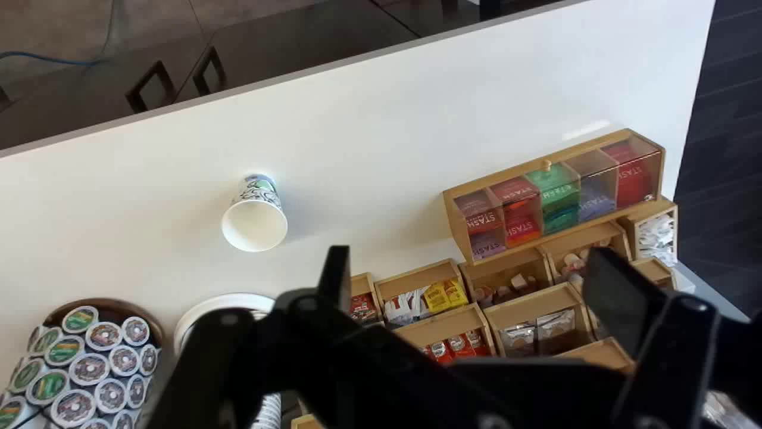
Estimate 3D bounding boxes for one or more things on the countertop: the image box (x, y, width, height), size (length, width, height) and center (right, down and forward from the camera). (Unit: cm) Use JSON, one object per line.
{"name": "white paper cup", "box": [221, 175, 67, 77], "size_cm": [9.1, 9.0, 11.6], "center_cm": [-18.8, -1.3, 66.1]}

